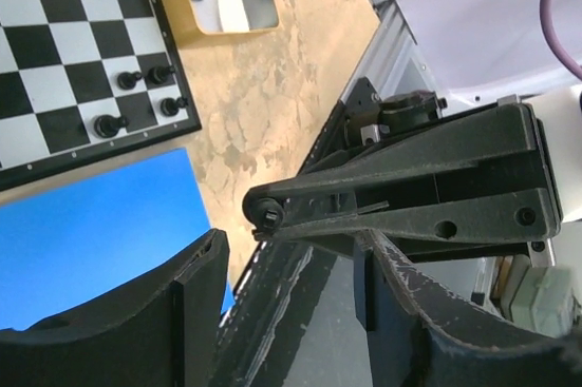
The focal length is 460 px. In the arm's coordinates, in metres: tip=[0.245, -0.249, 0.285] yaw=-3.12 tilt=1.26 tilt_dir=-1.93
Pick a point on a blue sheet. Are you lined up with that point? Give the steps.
Blue sheet: pixel (6, 266)
Going straight down, the gripper lands at: (27, 259)
Gap right in the picture ≈ -0.012 m
Gap up in the picture ≈ -0.005 m
Picture right, in the arm's axes = (cos(yaw), sin(yaw)) = (cos(-3.12), sin(-3.12)) = (-1.000, -0.022)
Picture up, in the arm's axes = (-sin(yaw), cos(yaw)) = (0.022, -1.000)
Move = gap right * picture right + gap up * picture up = -0.012 * (-1.000, -0.022) + (-0.005) * (0.022, -1.000) = (0.012, 0.005) m
New position = tip + move = (0.245, -0.249) + (0.012, 0.005) = (0.257, -0.244) m
Length of the move = sqrt(0.012^2 + 0.005^2) = 0.013 m
Lined up (within 0.02 m)? 0.013 < 0.02, so yes
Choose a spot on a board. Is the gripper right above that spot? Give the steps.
Board: pixel (16, 16)
Going straight down, the gripper lands at: (27, 259)
Gap right in the picture ≈ -0.037 m
Gap up in the picture ≈ 0.169 m
Picture right, in the arm's axes = (cos(yaw), sin(yaw)) = (cos(-3.12), sin(-3.12)) = (-1.000, -0.022)
Picture up, in the arm's axes = (-sin(yaw), cos(yaw)) = (0.022, -1.000)
Move = gap right * picture right + gap up * picture up = -0.037 * (-1.000, -0.022) + 0.169 * (0.022, -1.000) = (0.041, -0.168) m
New position = tip + move = (0.245, -0.249) + (0.041, -0.168) = (0.286, -0.417) m
Length of the move = sqrt(0.041^2 + (-0.168)^2) = 0.173 m
Lined up (within 0.02 m)? 0.173 >= 0.02, so no
